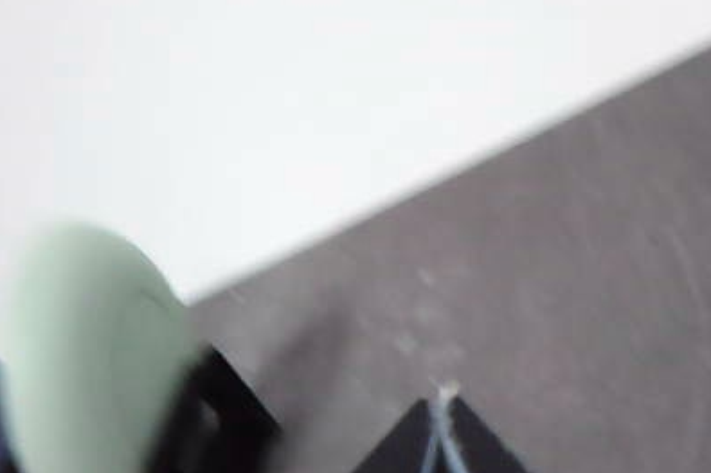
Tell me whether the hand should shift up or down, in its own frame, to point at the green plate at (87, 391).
Down

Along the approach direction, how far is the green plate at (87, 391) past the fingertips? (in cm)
24.5 cm

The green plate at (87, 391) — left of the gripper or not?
Yes

